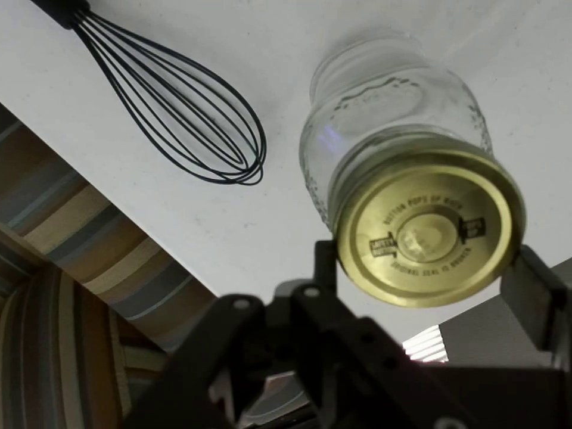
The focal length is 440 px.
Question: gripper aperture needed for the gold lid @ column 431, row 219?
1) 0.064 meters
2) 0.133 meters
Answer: 1) 0.064 meters

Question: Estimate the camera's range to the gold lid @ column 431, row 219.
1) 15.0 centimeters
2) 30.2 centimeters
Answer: 1) 15.0 centimeters

